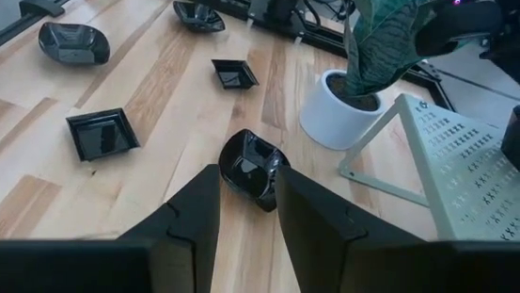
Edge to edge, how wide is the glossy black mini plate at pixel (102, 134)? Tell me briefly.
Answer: For the glossy black mini plate at pixel (102, 134), the width is 62 millimeters.
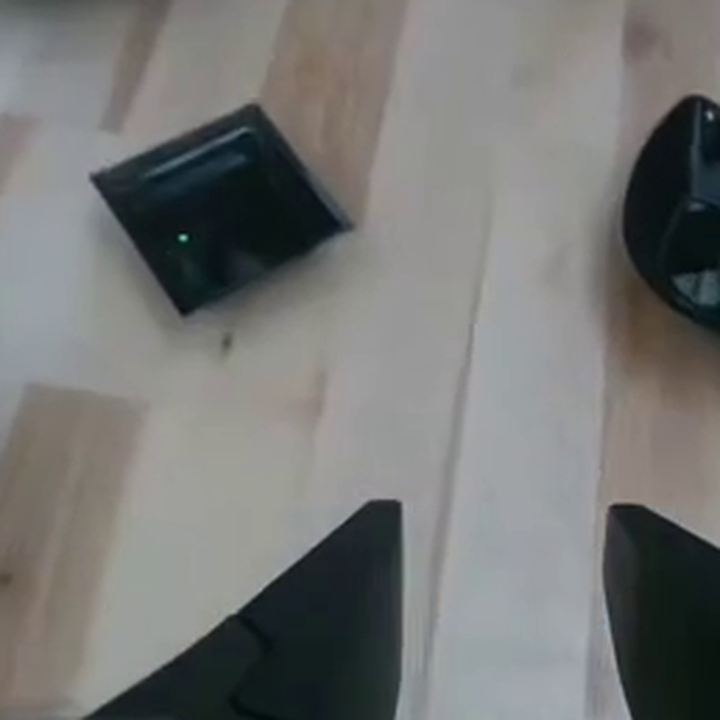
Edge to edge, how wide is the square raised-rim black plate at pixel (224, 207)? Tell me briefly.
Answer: For the square raised-rim black plate at pixel (224, 207), the width is 61 millimeters.
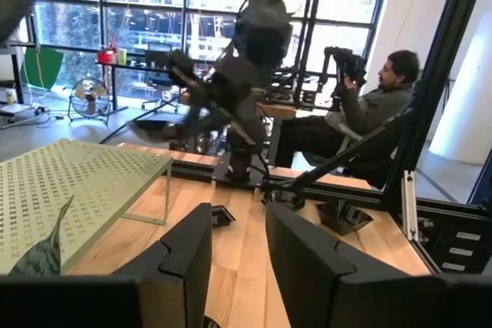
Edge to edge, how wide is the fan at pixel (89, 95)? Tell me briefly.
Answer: For the fan at pixel (89, 95), the width is 536 millimeters.
